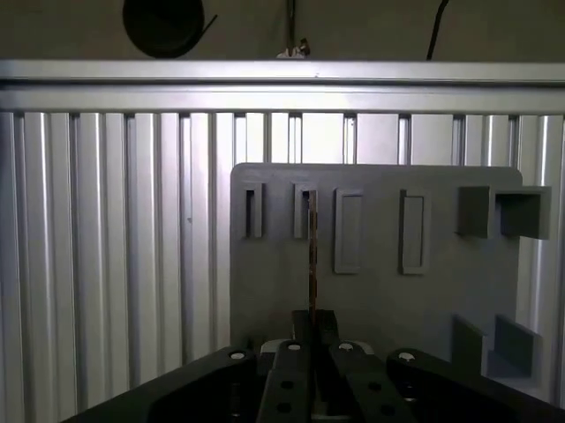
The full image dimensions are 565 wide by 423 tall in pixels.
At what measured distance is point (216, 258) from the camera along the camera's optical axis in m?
0.255

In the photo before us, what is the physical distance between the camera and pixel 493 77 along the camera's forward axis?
245 millimetres

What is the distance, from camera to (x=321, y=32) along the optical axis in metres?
1.037

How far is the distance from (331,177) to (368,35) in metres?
0.974

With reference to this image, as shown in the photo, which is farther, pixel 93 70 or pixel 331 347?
pixel 93 70

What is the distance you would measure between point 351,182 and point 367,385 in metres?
0.167

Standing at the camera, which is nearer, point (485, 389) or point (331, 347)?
point (485, 389)

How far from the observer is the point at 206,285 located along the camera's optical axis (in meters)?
0.255

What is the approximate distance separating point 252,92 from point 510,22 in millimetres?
1180

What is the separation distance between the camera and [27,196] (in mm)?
251

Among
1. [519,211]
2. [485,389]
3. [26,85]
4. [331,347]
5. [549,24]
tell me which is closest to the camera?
[485,389]

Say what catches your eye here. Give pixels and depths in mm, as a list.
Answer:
- grey tray (441, 292): 248 mm

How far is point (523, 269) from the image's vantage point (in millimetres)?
255

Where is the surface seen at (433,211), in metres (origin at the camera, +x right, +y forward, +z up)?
(0.105, 0.243, 0.002)

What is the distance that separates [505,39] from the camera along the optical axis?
104.9 centimetres

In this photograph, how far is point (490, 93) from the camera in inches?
9.79

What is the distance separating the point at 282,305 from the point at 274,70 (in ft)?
0.546

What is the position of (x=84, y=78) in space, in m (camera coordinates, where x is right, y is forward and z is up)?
(-0.141, 0.245, 0.097)
